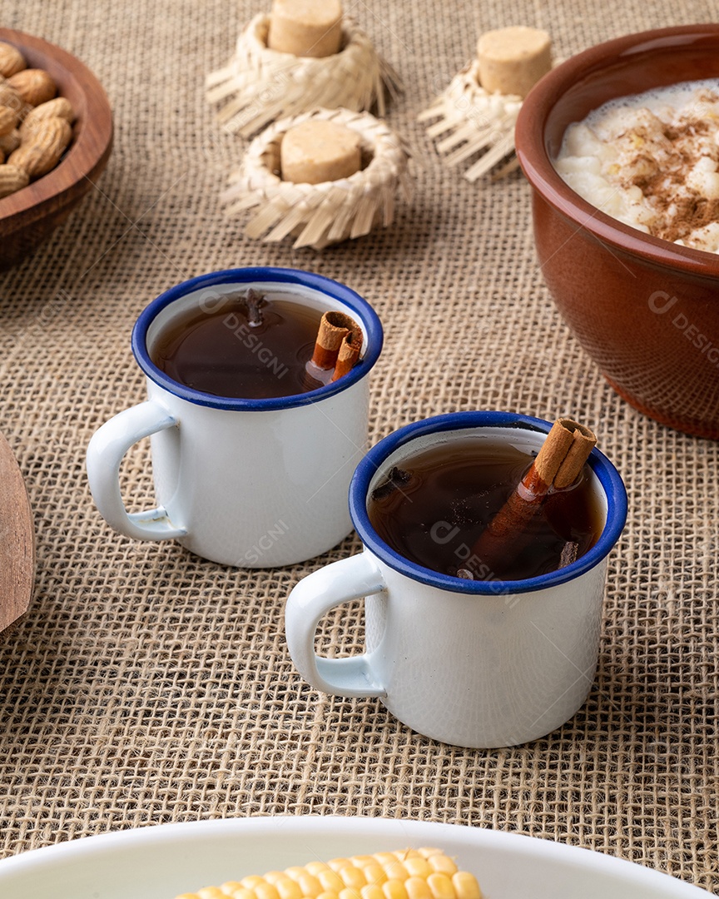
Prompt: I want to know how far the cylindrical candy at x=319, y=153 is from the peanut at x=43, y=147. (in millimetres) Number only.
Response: 110

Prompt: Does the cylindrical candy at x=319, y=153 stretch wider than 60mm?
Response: No.

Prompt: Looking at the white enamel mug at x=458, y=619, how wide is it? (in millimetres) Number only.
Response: 89

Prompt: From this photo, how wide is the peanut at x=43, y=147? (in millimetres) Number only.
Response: 15

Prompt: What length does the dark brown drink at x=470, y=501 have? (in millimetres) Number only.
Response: 67

